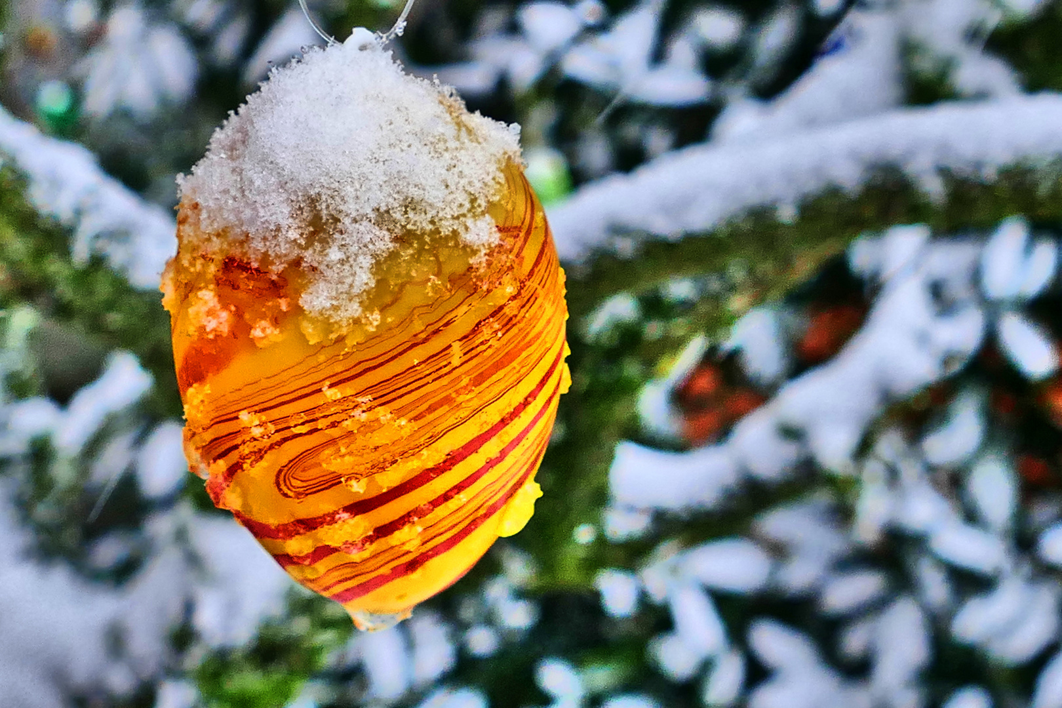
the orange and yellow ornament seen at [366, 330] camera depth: 10.7 cm
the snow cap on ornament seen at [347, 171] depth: 10.7 cm
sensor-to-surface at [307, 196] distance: 10.7 cm
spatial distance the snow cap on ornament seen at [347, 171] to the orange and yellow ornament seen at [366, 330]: 1.7 cm
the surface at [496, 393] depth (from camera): 11.3 cm
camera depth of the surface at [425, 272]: 10.7 cm
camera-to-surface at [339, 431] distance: 10.9 cm
